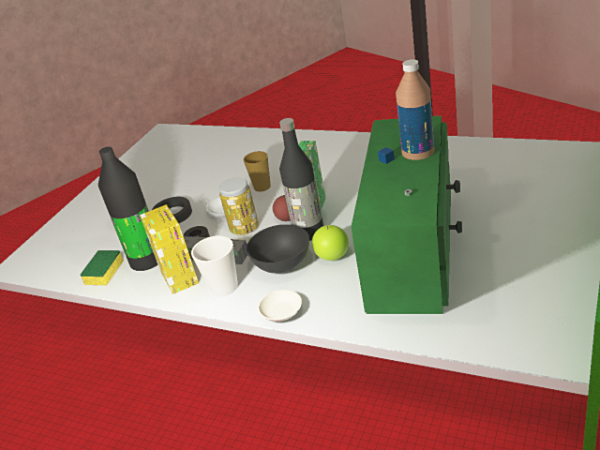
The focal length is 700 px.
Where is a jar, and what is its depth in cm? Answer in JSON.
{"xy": [238, 205], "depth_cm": 167.3}
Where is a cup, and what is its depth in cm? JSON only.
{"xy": [218, 269], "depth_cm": 149.0}
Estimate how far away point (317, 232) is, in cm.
156.0
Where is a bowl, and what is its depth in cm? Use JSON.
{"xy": [279, 305], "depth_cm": 148.2}
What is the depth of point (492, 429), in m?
2.26
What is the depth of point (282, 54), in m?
4.87
